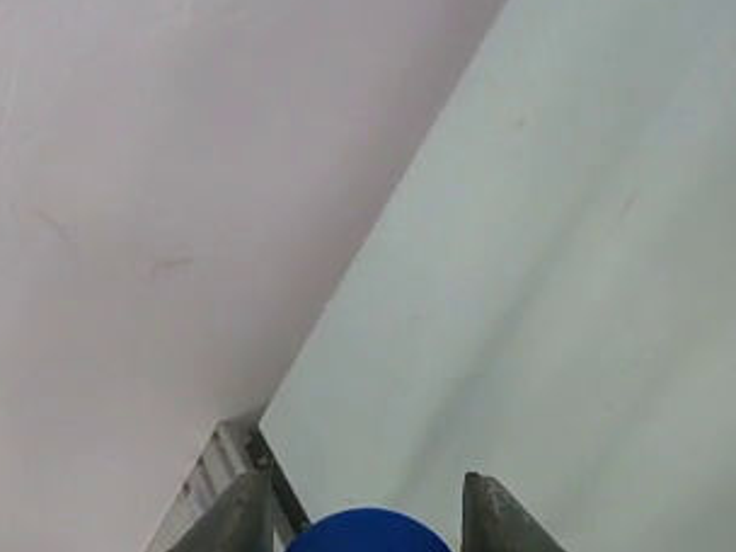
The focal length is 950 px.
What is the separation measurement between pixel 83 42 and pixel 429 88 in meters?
0.286

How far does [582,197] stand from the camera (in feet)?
1.976

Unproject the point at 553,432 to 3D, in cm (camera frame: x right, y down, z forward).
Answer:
(10.7, 9.1, 54.2)

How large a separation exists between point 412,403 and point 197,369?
10.48 inches

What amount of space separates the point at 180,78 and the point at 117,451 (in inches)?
13.30

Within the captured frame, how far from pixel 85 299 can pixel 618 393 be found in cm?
46.4

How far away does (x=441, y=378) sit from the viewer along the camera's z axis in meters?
0.644

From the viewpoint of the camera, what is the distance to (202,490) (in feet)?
2.847

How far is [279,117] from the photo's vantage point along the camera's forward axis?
2.602 feet

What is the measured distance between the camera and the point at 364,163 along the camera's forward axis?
32.95 inches

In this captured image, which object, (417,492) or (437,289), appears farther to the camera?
(437,289)

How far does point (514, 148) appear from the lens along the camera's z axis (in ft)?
2.233

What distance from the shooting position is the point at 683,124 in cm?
55.7

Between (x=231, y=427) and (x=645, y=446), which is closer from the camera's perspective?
(x=645, y=446)

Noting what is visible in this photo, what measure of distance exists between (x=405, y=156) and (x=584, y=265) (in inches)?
12.09

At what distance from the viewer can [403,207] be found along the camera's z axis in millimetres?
772

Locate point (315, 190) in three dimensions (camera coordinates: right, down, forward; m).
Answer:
(-0.044, -0.072, 0.829)

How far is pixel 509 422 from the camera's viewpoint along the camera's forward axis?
0.575 meters

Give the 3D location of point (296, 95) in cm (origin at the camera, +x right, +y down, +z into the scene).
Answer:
(-5.8, -14.5, 79.1)

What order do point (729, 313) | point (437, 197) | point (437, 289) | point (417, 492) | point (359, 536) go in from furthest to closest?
point (437, 197), point (437, 289), point (417, 492), point (729, 313), point (359, 536)

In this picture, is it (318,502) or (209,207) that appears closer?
(318,502)

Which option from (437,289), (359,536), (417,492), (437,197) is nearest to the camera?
(359,536)

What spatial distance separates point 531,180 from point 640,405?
0.673 feet
